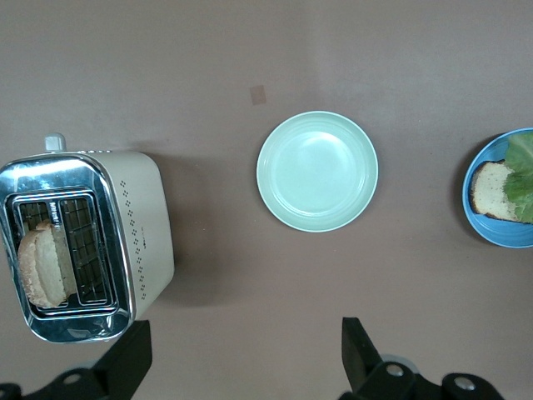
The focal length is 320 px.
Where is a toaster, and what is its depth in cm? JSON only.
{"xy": [101, 195], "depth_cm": 38.7}
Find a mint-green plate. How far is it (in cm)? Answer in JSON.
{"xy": [317, 162], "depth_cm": 54.3}
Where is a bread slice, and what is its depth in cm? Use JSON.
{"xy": [489, 200], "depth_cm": 53.5}
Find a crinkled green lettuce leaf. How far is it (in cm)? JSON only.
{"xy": [519, 156], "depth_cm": 50.0}
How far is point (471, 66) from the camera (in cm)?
51.6
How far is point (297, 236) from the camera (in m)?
0.57
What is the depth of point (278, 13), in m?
0.51
